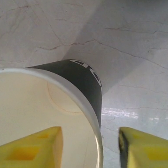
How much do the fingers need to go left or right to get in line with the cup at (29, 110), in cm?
5.4 left
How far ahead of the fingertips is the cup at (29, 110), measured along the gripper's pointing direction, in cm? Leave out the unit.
5.5
